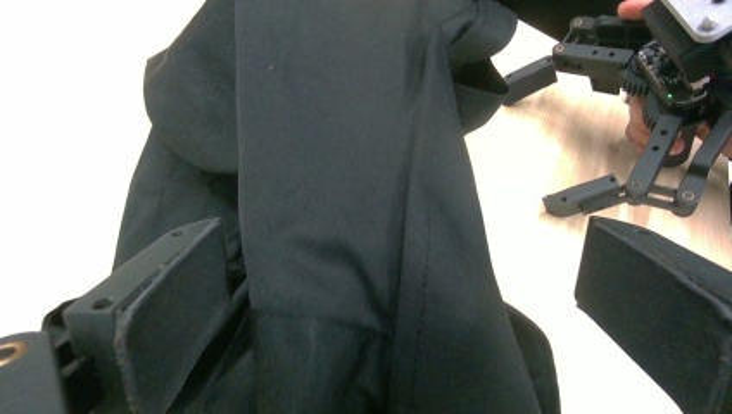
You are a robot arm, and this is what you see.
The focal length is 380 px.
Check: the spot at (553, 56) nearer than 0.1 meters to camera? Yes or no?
No
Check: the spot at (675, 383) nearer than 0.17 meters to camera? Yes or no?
Yes
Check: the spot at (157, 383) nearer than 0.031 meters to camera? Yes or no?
No
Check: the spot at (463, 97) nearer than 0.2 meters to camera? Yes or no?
Yes
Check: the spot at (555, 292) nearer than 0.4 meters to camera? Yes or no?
Yes
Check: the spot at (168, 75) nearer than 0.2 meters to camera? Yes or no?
Yes
